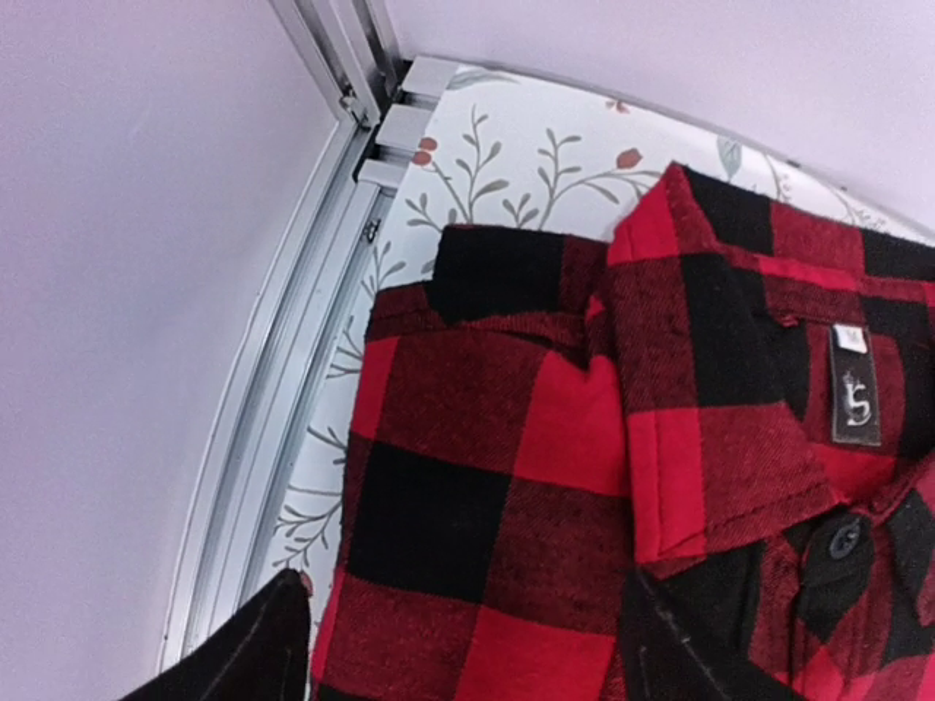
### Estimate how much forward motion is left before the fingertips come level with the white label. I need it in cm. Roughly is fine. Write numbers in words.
Five centimetres.

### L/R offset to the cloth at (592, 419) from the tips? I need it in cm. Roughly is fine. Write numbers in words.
Three centimetres right.

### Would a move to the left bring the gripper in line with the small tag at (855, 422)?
No.

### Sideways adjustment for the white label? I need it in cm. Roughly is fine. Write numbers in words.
Twelve centimetres right.

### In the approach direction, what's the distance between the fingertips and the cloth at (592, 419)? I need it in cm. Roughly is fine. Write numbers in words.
Four centimetres.

